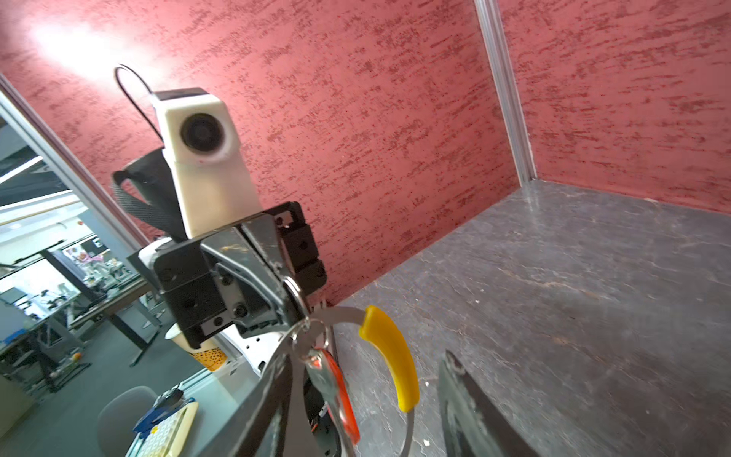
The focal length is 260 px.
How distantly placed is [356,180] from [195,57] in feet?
1.454

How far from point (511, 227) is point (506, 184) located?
22.8 centimetres

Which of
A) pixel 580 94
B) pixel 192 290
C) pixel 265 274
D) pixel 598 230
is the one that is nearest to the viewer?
pixel 265 274

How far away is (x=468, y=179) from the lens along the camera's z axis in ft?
2.561

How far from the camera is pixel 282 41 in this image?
1.916 feet

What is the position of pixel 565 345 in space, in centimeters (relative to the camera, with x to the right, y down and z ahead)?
(30.3, 17.2, 37.9)

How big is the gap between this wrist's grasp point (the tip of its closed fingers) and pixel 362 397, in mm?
448

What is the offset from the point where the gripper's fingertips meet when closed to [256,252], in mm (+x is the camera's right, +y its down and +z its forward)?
(-57, -34, 49)

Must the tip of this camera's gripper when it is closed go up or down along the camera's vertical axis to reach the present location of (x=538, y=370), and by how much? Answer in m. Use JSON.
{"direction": "down", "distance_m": 0.150}

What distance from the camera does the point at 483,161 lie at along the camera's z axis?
775mm

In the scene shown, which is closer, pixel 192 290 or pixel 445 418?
pixel 445 418

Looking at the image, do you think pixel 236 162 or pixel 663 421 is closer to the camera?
pixel 236 162

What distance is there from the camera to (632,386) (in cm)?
31.0

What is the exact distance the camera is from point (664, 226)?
45.3cm

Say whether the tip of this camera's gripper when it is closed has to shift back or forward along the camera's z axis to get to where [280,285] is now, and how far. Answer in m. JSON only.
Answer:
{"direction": "forward", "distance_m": 0.025}

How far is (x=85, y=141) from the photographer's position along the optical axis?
1.841 feet

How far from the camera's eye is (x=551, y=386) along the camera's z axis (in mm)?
348

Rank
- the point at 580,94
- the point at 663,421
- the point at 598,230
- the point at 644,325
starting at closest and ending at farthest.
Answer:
the point at 663,421
the point at 644,325
the point at 598,230
the point at 580,94

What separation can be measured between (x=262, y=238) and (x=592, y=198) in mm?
739

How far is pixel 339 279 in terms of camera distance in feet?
2.559

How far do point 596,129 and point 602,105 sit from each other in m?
0.053

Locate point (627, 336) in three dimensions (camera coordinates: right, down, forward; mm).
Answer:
(366, 148, 352)

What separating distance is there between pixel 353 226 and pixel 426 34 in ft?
1.644

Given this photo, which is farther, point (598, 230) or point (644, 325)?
point (598, 230)

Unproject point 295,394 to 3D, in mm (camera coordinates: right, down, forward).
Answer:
(-25, 62, 99)

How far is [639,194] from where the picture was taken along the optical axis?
21.63 inches

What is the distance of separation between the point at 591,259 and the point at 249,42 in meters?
0.807
